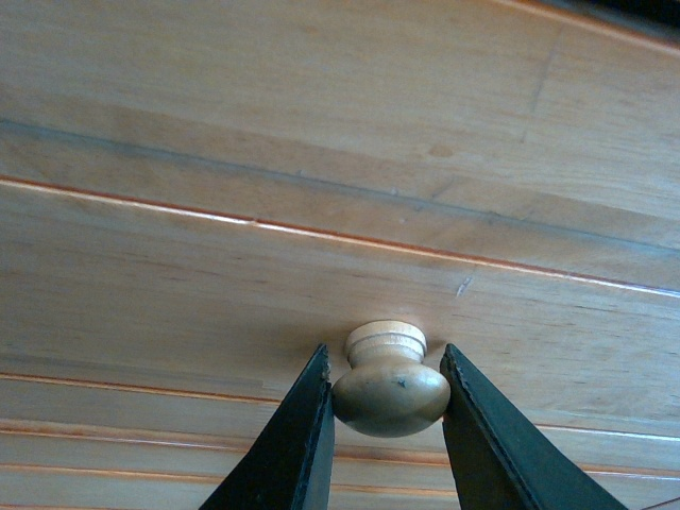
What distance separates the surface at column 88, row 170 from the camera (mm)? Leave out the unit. 64
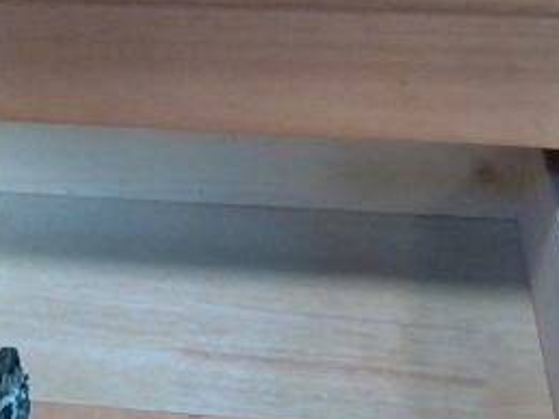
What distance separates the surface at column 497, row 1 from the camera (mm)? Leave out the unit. 325
